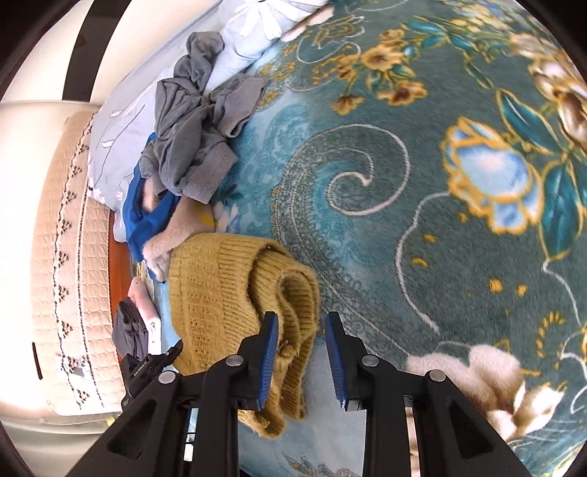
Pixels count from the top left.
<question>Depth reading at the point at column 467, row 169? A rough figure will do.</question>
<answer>Around 11cm.</answer>
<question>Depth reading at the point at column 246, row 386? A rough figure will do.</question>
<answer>Around 7cm.</answer>
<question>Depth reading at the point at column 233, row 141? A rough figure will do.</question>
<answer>Around 29cm.</answer>
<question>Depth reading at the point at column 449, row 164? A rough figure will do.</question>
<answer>Around 12cm.</answer>
